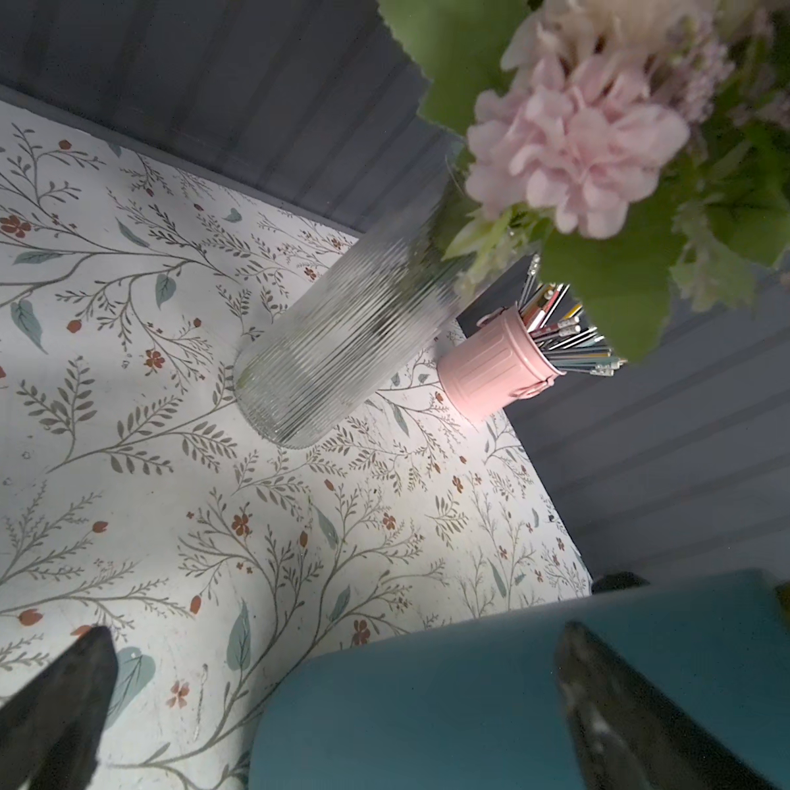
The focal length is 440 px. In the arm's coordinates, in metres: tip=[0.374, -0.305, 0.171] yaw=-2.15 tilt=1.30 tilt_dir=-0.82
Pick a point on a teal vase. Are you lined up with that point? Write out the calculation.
Teal vase: at (523, 684)
Spot straight below the gripper: (96, 731)
Error right in the picture ≈ 0.086 m
Error up in the picture ≈ 0.004 m
Picture right, in the arm's axes = (cos(yaw), sin(yaw)) = (cos(-2.15), sin(-2.15)) = (-0.547, -0.837)
Picture up, in the arm's axes = (-sin(yaw), cos(yaw)) = (0.837, -0.547)
Move = error right × picture right + error up × picture up = 0.086 × (-0.547, -0.837) + 0.004 × (0.837, -0.547) = (-0.044, -0.074) m
Target = tip + move = (0.374, -0.305) + (-0.044, -0.074) = (0.330, -0.379) m
Length of the move = √((-0.044)² + (-0.074)²) = 0.086 m
Lined up (within 0.02 m)? 0.086 ≥ 0.02, so no
